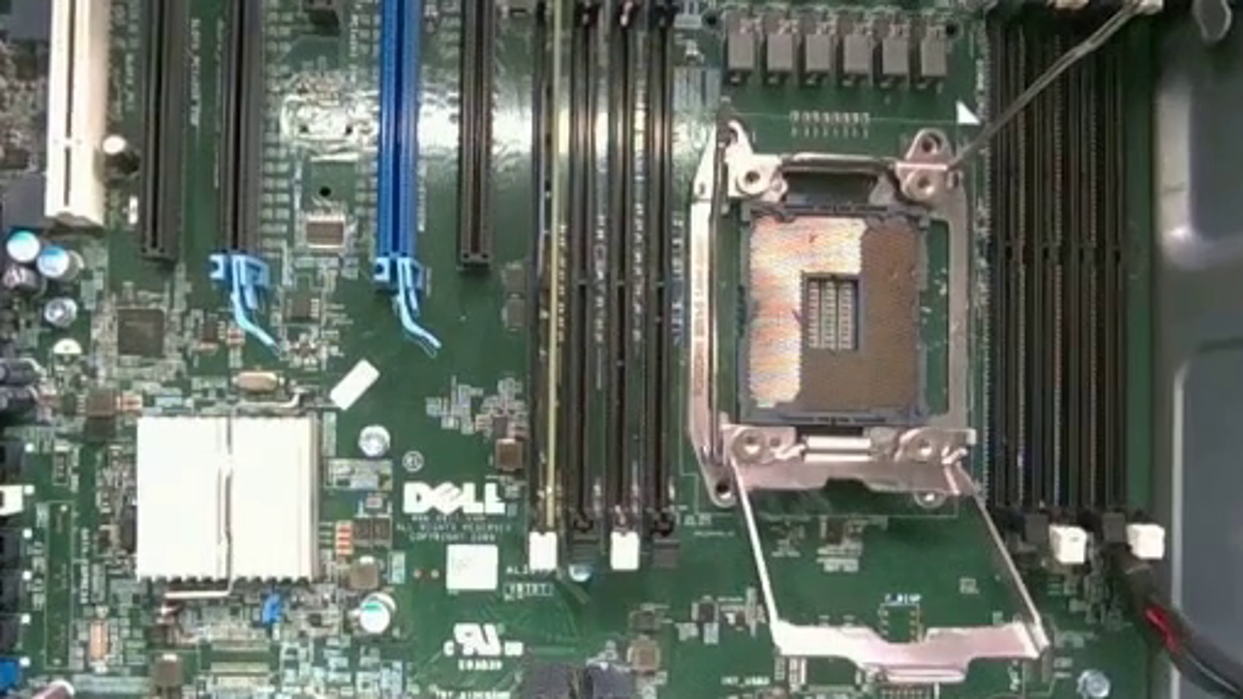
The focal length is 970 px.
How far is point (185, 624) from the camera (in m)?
0.252
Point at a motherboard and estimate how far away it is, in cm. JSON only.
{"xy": [520, 295], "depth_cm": 25.6}
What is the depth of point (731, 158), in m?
0.256
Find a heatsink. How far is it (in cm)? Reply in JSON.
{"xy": [226, 484], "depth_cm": 24.6}
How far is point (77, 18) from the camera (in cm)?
23.9
